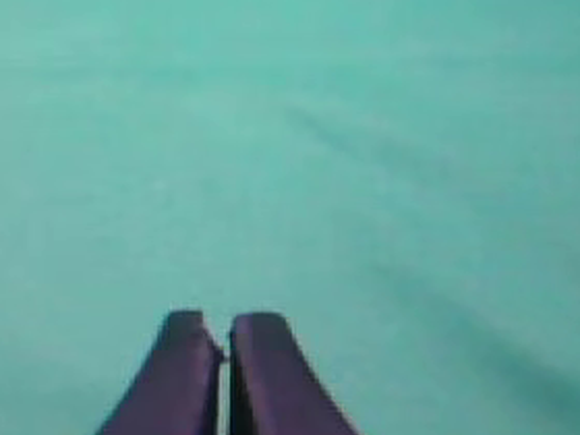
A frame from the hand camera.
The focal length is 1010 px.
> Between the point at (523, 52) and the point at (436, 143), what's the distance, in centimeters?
Around 6.6 centimeters.
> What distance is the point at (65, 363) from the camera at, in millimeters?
Around 287 millimeters.
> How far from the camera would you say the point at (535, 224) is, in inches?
Around 13.1 inches.
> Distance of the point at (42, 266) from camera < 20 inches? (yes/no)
Yes.
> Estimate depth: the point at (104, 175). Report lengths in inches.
Around 13.3 inches.
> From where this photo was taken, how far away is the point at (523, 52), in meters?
Around 0.392 meters.
